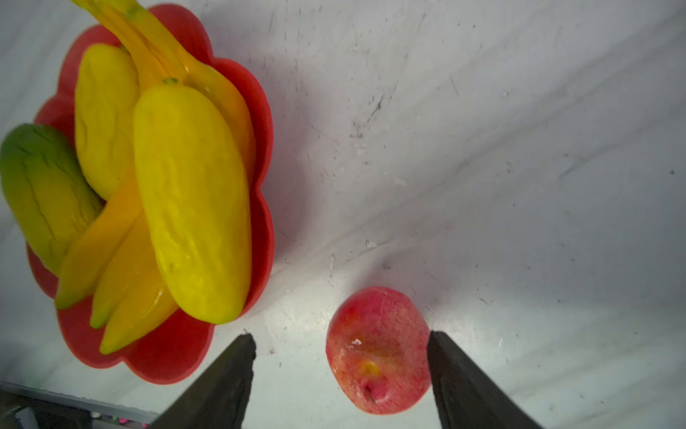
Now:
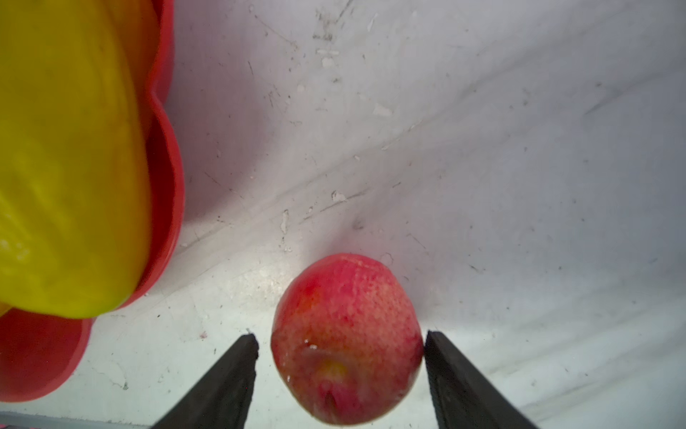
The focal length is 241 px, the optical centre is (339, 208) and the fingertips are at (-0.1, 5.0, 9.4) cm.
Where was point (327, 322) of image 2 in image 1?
[363, 332]
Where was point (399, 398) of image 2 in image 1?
[417, 392]
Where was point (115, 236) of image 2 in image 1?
[238, 275]
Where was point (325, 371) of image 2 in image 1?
[363, 368]
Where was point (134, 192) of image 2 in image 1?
[247, 248]
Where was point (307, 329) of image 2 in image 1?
[350, 336]
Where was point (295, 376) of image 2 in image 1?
[343, 372]
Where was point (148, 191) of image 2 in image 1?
[252, 247]
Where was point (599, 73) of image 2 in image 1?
[565, 147]
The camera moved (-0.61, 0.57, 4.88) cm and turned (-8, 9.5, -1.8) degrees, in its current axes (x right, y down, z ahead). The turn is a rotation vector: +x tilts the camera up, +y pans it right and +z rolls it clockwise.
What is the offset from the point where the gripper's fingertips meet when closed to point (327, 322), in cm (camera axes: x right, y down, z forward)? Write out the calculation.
Same point in image 1: (363, 332)
Lens distortion: small, but non-square pixels can throw off triangulation
Depth ≈ 8.2 cm
Right of the camera ≈ -0.4 cm
Down from the camera ≈ 3.6 cm
From the fingertips = (right, down, depth) - fingertips = (-0.4, 3.6, 8.2) - (-0.1, 5.0, 9.4) = (-0.3, -1.4, -1.2) cm
Between the fingers? no
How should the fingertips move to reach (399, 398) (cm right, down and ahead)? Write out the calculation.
Same point in image 1: (417, 392)
Lens distortion: small
Without the rotation = (417, 392) rotated by (8, -9.5, 1.8) degrees = (365, 340)
Parallax in y = 340 - 398 = -58 px
Pixels from centre = 340 - 208 = 132 px
Depth = (focal length * move down - pixels from centre * move ahead) / parallax = (241 * 0.57 - 132 * 4.88) / (-58) = (137.37 - 644.16) / (-58) = -506.79 / (-58) = 8.7 cm
Right of the camera ≈ 2.2 cm
Down from the camera ≈ 6.5 cm
From the fingertips = (right, down, depth) - fingertips = (2.2, 6.5, 8.7) - (-0.1, 5.0, 9.4) = (2.3, 1.5, -0.7) cm
Between the fingers? maybe
